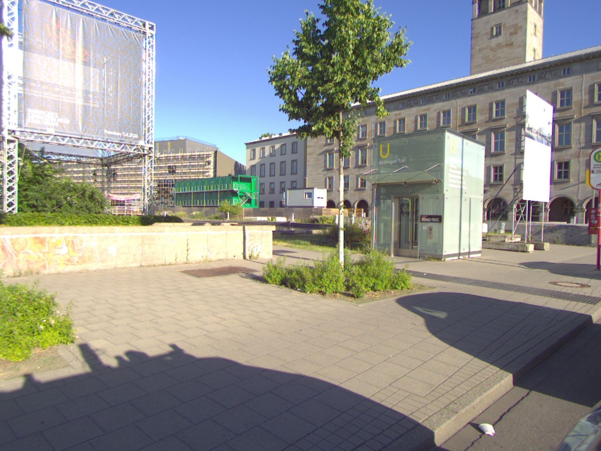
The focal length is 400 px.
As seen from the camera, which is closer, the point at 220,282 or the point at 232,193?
the point at 220,282

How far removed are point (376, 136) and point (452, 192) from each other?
3.43 m

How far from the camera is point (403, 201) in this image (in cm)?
1569

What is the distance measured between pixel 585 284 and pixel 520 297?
295 centimetres

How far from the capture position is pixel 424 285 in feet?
28.7

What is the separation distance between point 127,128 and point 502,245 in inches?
678

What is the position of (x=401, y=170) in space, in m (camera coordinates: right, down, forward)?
(3.37, -1.79, 13.95)

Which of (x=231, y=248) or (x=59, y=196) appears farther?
(x=59, y=196)

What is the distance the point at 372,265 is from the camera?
7849 millimetres

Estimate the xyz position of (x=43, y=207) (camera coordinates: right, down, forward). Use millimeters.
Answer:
(-8953, -609, 13401)

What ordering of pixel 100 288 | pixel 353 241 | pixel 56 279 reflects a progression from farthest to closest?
pixel 353 241, pixel 56 279, pixel 100 288

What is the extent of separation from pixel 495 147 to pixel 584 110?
9.83 meters

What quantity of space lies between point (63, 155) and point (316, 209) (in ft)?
146

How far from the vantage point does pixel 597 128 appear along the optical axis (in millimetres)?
48100

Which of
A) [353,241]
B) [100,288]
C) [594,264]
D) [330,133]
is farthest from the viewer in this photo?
[353,241]

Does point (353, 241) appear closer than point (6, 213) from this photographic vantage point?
No

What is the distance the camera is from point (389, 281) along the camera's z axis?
7899 mm

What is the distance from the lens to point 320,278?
7.32 metres

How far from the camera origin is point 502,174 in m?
55.3

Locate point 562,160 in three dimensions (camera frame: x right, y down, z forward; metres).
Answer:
(31.26, -7.48, 50.87)

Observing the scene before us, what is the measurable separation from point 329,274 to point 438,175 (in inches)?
309

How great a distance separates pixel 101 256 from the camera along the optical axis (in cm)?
853

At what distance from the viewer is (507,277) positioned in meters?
9.94
